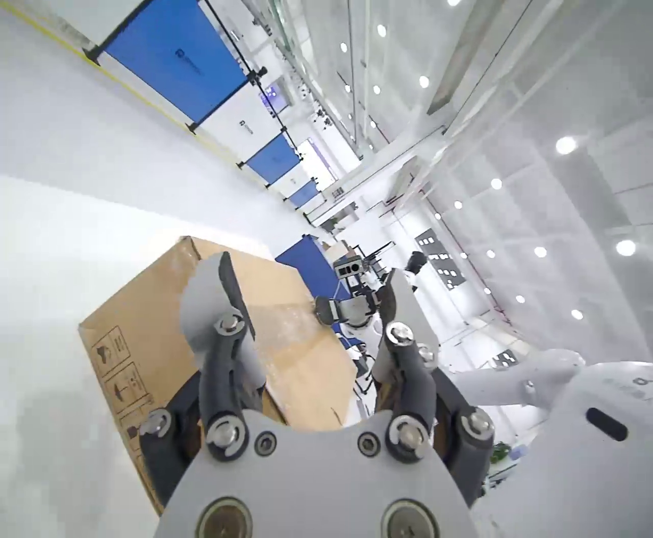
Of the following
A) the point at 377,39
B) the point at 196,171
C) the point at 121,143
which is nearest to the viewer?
the point at 121,143

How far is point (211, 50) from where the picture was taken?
2.532 meters

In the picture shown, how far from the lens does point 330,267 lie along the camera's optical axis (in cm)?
125.3

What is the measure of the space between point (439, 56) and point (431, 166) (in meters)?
2.812

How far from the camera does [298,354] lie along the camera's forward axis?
28.4 cm

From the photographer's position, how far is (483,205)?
6940mm

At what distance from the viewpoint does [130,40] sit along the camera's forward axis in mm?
2026

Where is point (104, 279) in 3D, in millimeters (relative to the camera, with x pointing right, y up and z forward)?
(-270, -5, 299)

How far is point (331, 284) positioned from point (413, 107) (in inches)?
280.67

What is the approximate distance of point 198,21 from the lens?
7.223 ft

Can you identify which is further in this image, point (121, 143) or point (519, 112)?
point (519, 112)

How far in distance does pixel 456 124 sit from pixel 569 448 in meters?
7.774

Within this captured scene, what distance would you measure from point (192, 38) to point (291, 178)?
3.744 meters

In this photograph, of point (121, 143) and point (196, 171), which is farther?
point (196, 171)

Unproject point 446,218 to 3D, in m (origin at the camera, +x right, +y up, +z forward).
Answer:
(4.541, 1.998, 8.522)

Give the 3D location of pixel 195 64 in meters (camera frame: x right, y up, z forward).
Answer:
(-1.361, 2.362, 2.582)

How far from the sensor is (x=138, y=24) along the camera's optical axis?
6.391 feet

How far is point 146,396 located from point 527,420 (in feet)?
33.316

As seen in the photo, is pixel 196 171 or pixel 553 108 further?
pixel 553 108

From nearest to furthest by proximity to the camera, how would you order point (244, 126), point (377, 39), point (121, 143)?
point (121, 143) < point (244, 126) < point (377, 39)

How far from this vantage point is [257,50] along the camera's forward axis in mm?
6387

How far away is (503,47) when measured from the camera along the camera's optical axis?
13.261 feet

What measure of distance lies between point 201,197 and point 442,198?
314.00 inches
